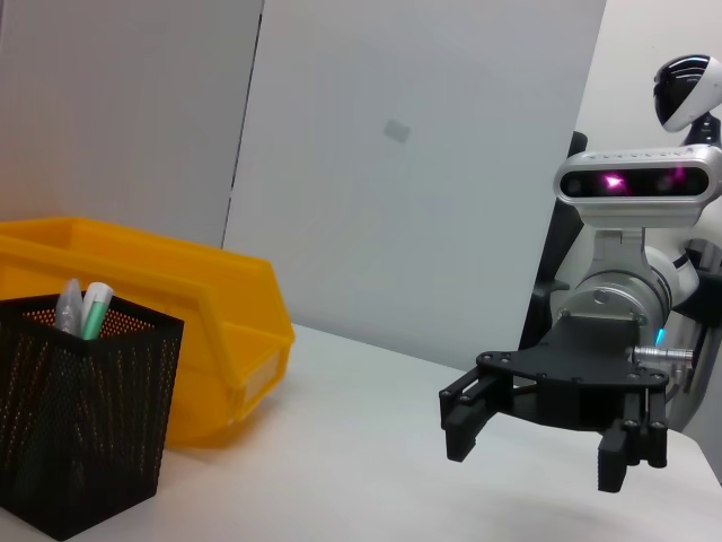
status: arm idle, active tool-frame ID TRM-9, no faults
**From the camera's point of view, is the spot at pixel (112, 162) more than 100 cm away? Return a boolean.**
False

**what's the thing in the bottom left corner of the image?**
It's a black mesh holder with a couple of pens or markers in it.

**The yellow trash can located at (204, 305) is it farther from camera than the spot at pixel (404, 95)? Return a boolean.**
False

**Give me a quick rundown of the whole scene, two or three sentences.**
A white tabletop holds a yellow-orange plastic bin and a black mesh holder with pens or markers on the left. On the right is a robot arm with a black two-fingered gripper and a silver camera-like module above it, with a white and black robot partly visible behind. Plain light grey panels stand at the back.

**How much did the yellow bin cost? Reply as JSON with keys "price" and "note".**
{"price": null, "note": "can't tell the price from a photo"}

**Find the distance between the yellow trash can located at (204, 305) and the spot at pixel (55, 355). Reply in plain English.**
Measured point to point, the yellow trash can located at (204, 305) and the spot at pixel (55, 355) are 11.7 cm apart.

**What's the range from the camera to the spot at pixel (55, 355)? Reply in plain English.**
The camera is separated from the spot at pixel (55, 355) by 34.5 cm.

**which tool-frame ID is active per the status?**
TRM-9

